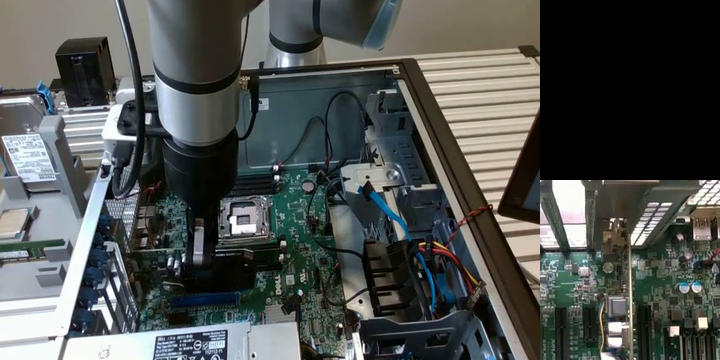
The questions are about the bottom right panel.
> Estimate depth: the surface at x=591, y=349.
Roughly 216 millimeters.
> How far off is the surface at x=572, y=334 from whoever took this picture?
Roughly 216 millimeters.
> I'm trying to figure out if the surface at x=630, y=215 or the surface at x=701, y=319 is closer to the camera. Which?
The surface at x=630, y=215.
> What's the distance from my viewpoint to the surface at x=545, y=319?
Roughly 215 millimeters.
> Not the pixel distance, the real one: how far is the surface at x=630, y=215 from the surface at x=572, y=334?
Roughly 107 millimeters.
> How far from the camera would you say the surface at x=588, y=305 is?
Roughly 221 millimeters.
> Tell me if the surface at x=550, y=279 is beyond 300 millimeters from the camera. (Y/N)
N.
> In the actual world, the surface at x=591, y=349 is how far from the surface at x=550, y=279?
Roughly 62 millimeters.
